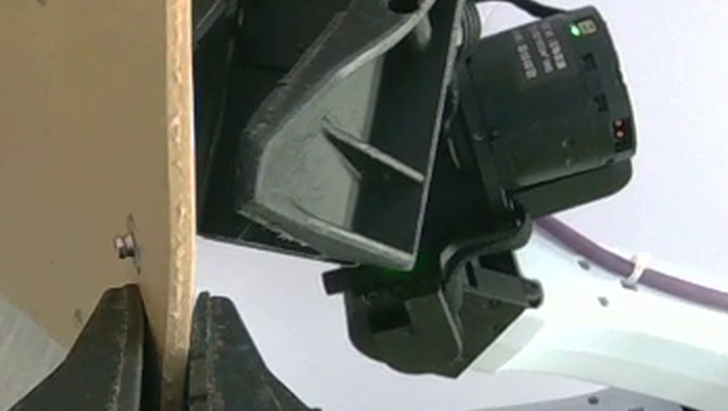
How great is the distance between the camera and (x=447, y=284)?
14.04 inches

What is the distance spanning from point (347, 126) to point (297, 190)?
32 mm

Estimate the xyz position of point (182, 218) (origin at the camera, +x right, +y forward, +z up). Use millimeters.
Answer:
(-26, 126, -2)

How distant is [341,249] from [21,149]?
0.259ft

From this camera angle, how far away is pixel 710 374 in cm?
44.6

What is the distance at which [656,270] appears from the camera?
439mm

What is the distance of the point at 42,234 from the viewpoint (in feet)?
0.552

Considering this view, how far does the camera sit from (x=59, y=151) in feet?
0.504

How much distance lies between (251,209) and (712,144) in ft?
2.310

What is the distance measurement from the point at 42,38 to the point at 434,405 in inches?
31.13

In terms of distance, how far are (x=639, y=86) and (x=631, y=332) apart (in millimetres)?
407

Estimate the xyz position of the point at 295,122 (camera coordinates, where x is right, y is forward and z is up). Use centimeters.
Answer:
(-1.4, 18.1, 1.7)

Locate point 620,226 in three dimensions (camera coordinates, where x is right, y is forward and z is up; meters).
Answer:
(0.212, 0.831, -0.017)

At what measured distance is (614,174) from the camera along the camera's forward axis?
35.0cm

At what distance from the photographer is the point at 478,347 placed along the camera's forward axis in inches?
15.64

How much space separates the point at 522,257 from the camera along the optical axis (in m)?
0.395

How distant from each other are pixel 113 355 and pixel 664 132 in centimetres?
74.6

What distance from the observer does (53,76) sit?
5.87 inches
